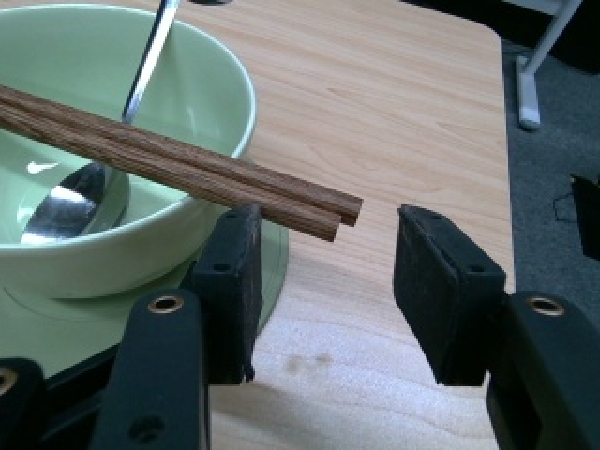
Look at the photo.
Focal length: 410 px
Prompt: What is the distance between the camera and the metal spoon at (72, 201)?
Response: 0.148 meters

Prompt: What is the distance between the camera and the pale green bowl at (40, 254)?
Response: 0.094 meters

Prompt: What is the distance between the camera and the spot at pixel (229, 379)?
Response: 0.079 meters

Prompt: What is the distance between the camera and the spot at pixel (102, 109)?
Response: 0.183 meters

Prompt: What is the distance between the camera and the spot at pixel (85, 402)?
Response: 0.063 meters

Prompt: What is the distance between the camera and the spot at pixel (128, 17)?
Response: 0.166 meters

